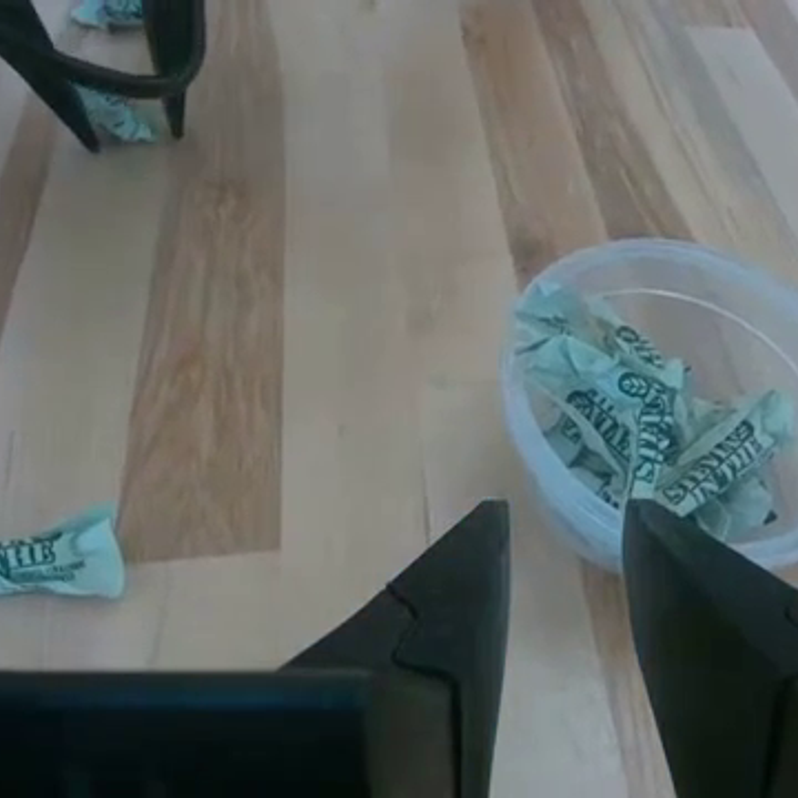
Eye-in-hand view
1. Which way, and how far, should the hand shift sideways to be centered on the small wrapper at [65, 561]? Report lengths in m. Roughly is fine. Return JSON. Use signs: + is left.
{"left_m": 0.13}
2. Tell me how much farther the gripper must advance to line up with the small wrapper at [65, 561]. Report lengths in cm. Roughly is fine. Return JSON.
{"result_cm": 7}
